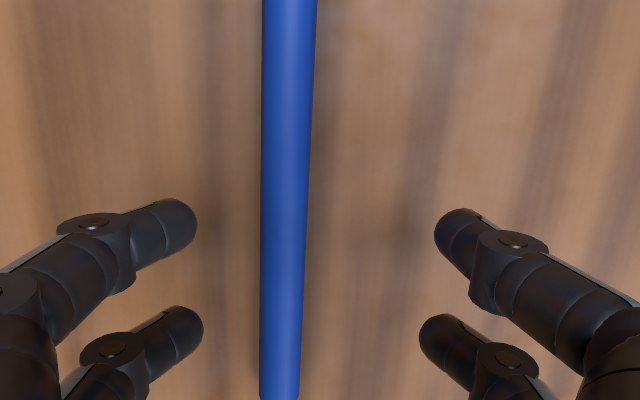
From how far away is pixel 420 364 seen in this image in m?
0.219

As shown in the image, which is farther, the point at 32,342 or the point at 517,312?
the point at 517,312

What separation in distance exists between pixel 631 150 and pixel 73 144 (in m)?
0.238

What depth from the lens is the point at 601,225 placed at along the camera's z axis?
19.5cm

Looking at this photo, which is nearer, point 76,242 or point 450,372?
point 76,242

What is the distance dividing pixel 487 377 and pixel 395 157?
3.79 inches

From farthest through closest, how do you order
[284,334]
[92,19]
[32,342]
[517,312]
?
[284,334]
[92,19]
[517,312]
[32,342]

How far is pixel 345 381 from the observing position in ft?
0.729

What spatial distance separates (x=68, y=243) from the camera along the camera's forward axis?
0.300ft

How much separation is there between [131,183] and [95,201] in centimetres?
1.9

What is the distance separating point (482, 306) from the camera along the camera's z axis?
0.340ft

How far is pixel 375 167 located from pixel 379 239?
0.113ft

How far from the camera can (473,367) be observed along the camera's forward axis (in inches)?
4.74

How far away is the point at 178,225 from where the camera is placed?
11.7 centimetres

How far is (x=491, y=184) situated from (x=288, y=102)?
0.319 feet

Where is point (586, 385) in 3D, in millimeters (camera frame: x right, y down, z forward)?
(40, 28, 64)

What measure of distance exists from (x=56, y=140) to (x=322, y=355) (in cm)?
15.8

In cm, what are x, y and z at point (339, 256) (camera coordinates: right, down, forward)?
(0.9, 2.6, 19.9)

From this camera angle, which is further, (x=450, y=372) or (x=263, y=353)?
(x=263, y=353)

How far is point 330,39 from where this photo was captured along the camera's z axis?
0.168m

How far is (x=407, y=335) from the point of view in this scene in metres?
0.213

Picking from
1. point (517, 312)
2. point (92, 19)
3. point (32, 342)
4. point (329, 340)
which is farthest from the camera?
point (329, 340)

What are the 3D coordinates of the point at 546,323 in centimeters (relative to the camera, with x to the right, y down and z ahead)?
(4.5, 2.4, 8.4)
